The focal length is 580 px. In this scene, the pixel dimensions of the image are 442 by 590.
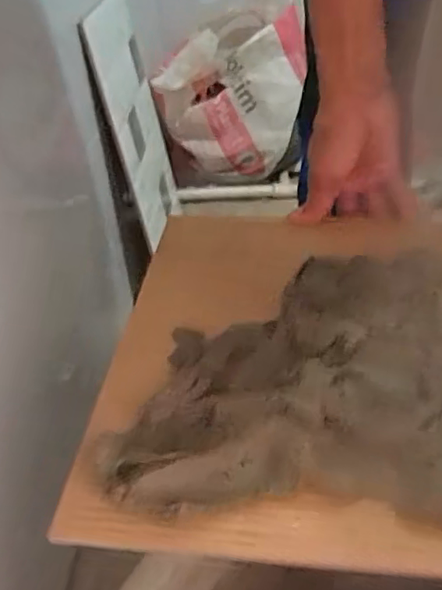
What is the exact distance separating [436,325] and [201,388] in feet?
0.525

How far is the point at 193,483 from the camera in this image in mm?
312

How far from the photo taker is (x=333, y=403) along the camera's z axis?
0.347 metres

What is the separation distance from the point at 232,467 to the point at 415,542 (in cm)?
10.0

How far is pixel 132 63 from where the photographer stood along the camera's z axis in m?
0.971

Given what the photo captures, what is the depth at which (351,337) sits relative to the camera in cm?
37.1

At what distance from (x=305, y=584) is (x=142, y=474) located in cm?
28.3

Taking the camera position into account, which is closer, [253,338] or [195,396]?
[195,396]

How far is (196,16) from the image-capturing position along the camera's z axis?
4.306 feet

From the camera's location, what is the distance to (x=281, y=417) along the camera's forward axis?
0.336 meters

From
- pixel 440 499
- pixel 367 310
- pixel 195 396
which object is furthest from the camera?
pixel 367 310

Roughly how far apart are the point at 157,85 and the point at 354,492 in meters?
1.191

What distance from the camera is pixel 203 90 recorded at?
1341 millimetres

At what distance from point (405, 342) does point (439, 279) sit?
6.7 centimetres

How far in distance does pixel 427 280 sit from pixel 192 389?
0.187m

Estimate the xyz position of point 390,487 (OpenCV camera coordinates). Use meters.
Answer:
(0.090, 0.102, 0.306)

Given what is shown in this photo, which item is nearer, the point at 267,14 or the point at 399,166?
the point at 399,166

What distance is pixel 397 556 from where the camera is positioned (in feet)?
0.927

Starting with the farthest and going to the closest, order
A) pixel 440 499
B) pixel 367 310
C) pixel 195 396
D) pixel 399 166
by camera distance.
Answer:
pixel 399 166 > pixel 367 310 > pixel 195 396 > pixel 440 499

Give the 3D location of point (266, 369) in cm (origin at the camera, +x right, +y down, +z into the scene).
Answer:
(2.9, 4.7, 37.0)

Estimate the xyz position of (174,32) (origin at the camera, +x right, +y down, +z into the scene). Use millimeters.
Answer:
(-105, -592, 1312)

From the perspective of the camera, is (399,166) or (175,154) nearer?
(399,166)

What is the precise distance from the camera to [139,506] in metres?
0.300
